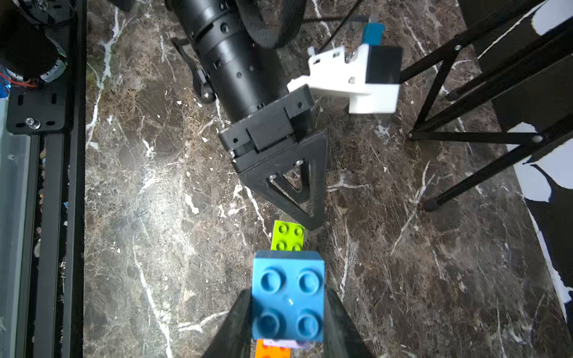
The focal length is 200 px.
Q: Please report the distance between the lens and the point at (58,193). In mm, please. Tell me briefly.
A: Around 273 mm.
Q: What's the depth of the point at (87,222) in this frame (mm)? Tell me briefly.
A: Depth: 271 mm.
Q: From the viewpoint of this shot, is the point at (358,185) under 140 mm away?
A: No
